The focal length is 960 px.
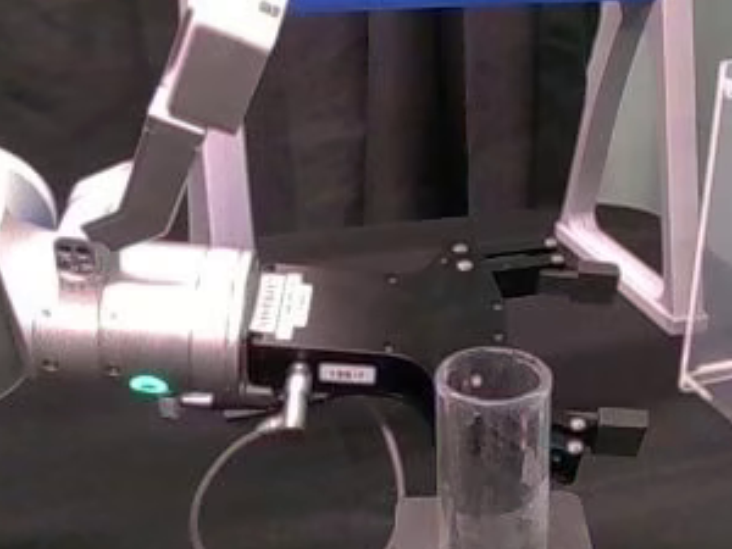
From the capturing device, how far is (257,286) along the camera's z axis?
38.5 cm

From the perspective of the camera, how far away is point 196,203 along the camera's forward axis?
1.847ft

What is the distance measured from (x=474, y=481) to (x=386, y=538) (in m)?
0.33

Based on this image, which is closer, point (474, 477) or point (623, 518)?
point (474, 477)

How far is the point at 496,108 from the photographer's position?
36.74 inches

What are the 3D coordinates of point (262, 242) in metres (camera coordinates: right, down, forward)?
(-0.081, -0.026, 0.768)

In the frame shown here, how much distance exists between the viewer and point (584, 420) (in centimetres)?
35.6

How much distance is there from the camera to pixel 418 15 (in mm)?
1029

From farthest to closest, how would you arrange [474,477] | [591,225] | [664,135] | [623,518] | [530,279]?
[591,225], [664,135], [623,518], [530,279], [474,477]

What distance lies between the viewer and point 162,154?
1.006 feet

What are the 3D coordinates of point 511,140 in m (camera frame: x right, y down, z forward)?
(0.144, -0.133, 0.940)

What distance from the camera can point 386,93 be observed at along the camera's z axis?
1.07 m

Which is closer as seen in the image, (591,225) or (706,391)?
(706,391)

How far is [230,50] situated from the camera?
272 mm

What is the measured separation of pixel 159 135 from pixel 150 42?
925mm

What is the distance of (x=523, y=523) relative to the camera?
5.75 inches

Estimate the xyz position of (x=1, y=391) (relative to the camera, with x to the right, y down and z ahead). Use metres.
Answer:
(-0.139, 0.044, 0.383)

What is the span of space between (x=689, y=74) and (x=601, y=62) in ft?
0.30

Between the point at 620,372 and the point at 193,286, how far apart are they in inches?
12.27

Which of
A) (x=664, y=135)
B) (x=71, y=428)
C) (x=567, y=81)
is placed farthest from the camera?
(x=567, y=81)

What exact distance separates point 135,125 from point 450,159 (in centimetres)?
40.4

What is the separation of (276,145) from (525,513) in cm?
108.0

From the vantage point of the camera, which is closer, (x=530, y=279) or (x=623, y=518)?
(x=530, y=279)
